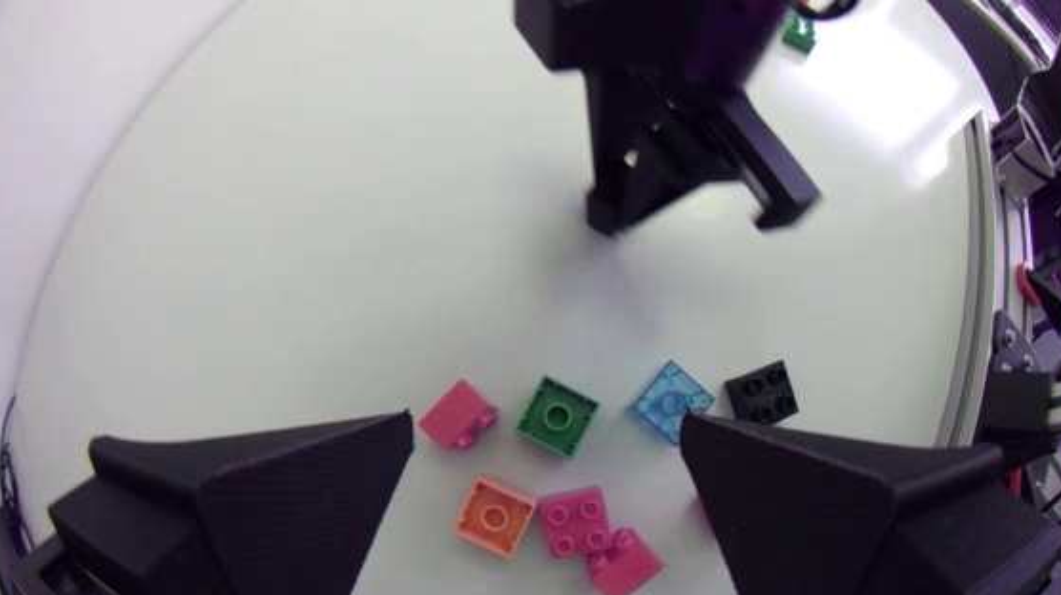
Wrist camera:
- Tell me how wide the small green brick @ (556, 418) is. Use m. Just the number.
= 0.030
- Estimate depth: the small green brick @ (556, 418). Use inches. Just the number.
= 8.3
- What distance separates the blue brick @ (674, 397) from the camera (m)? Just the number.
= 0.205
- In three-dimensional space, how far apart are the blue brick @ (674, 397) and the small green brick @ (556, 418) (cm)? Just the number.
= 6.0
